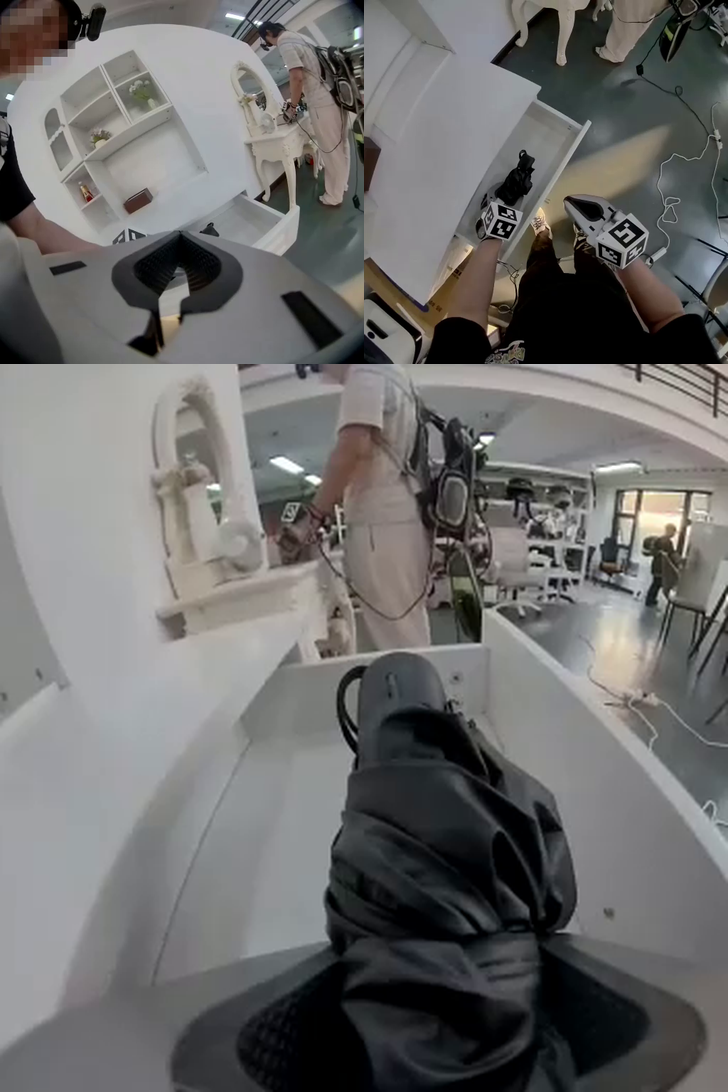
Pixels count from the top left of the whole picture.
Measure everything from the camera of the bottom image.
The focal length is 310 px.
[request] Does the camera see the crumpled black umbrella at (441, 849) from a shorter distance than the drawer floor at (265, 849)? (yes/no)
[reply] Yes.
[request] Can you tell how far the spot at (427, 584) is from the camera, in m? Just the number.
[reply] 1.180
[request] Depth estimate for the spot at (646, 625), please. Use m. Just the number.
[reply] 2.453
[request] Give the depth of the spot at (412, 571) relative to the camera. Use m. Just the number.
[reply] 1.134
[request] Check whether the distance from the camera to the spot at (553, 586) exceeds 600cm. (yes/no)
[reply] No.
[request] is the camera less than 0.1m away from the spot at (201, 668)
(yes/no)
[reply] No.
